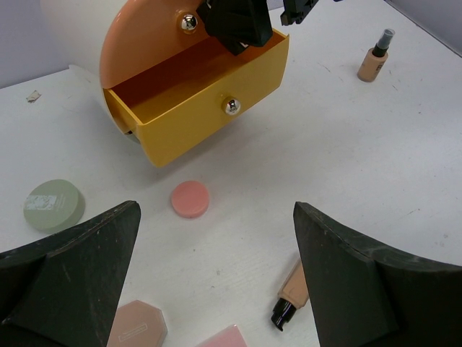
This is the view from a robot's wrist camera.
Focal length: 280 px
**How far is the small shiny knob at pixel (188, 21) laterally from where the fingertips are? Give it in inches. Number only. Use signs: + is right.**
-1.4

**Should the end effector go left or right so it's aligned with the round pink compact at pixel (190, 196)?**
left

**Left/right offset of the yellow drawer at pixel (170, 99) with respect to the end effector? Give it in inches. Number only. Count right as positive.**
-2.8

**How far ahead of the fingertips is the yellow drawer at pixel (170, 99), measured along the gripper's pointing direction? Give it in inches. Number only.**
9.8

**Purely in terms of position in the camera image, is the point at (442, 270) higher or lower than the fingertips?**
Lower

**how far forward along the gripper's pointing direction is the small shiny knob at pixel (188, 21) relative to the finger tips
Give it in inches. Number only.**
9.4

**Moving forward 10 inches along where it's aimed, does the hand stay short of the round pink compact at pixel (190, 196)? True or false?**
False

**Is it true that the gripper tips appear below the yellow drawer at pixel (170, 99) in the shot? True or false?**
True

